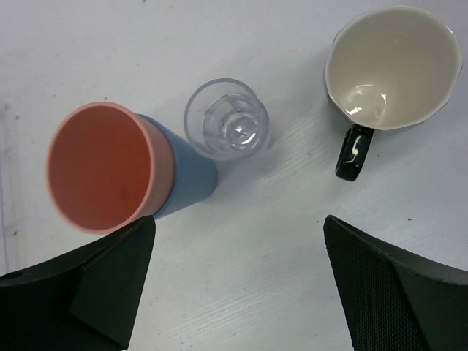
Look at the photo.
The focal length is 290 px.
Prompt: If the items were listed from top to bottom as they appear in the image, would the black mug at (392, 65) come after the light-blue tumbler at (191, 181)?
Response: No.

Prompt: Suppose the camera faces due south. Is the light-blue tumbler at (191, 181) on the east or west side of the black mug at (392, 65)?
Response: East.

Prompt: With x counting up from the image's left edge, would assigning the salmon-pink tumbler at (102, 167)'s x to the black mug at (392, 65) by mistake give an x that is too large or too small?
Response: Too small.

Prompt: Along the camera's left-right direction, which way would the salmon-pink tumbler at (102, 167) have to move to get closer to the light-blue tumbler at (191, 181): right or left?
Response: Right.

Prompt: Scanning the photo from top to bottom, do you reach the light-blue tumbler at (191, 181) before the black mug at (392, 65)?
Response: No.

